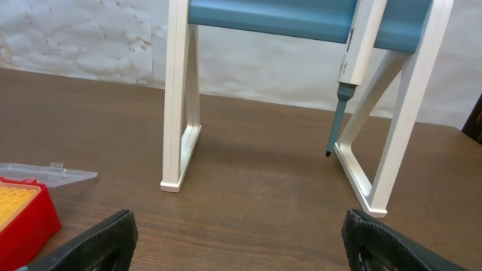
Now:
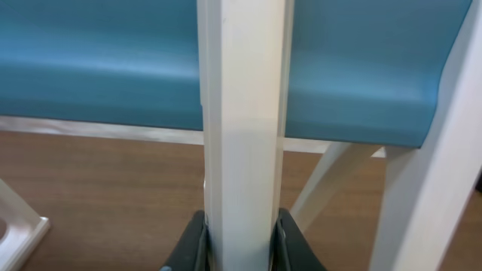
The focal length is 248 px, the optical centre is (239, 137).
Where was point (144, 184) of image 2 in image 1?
[249, 116]
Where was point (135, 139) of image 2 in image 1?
[233, 94]
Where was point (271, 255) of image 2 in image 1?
on the gripper
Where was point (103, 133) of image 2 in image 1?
[214, 87]
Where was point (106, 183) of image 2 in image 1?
[225, 114]
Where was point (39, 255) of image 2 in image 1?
[205, 139]
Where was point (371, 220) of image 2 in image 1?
hidden
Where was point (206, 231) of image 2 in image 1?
on the gripper
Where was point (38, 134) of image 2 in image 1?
hidden
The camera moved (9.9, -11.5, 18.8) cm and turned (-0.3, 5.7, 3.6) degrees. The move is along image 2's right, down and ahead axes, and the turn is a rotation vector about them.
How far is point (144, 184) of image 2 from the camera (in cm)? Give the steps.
Same point in image 1: (249, 116)
Lens distortion: small
With the camera's turn undone = (249, 116) rotated by (0.3, -5.7, -3.6) degrees = (223, 115)
Shift in x = 223 - 144 = 79 px
Pixels from centre = 223 - 239 = -16 px
Depth = (focal length * move right - pixels from centre * move ahead) / shift = (248 * 9.9 - (-16) * 18.8) / 79 = (2455.2 - (-300.8)) / 79 = 2756 / 79 = 34.9 cm
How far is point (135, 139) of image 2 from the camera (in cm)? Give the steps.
Same point in image 1: (233, 94)
Lens distortion: small
With the camera's turn undone = (233, 94) rotated by (0.3, -5.7, -3.6) degrees = (205, 94)
Shift in x = 205 - 135 = 70 px
Pixels from centre = 205 - 239 = -34 px
Depth = (focal length * move right - pixels from centre * move ahead) / shift = (248 * 9.9 - (-34) * 18.8) / 70 = (2455.2 - (-639.2)) / 70 = 3094.4 / 70 = 44.2 cm
